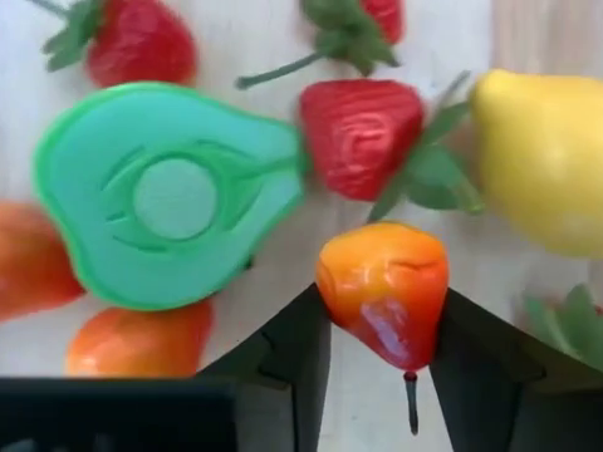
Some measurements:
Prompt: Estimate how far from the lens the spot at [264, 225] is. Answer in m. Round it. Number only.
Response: 0.10

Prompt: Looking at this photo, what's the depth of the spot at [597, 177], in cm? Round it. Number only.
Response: 9

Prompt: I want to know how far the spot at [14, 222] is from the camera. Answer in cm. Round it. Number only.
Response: 10

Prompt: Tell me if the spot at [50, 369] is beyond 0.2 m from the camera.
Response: no

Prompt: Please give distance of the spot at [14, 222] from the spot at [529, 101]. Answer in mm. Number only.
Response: 124

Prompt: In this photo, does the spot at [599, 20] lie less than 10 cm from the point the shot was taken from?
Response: no

